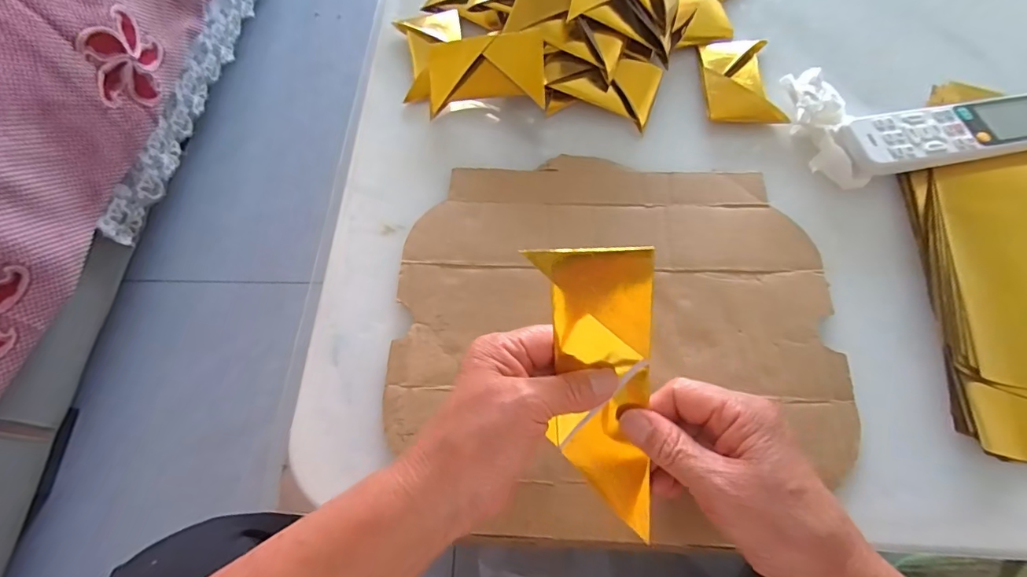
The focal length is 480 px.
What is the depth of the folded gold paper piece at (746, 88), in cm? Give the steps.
Edge pixels: (708, 116), (787, 116)
Physical span ≈ 7.1 cm
Apparent span = 787 − 708 = 79 px
Depth = focal length × physical span ÷ apparent span = 480 × 7.1 ÷ 79 = 43.1 cm
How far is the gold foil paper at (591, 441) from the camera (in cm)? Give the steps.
Edge pixels: (643, 246), (643, 541)
Physical span ≈ 16.2 cm
Apparent span = 541 − 246 = 295 px
Depth = focal length × physical span ÷ apparent span = 480 × 16.2 ÷ 295 = 26.4 cm
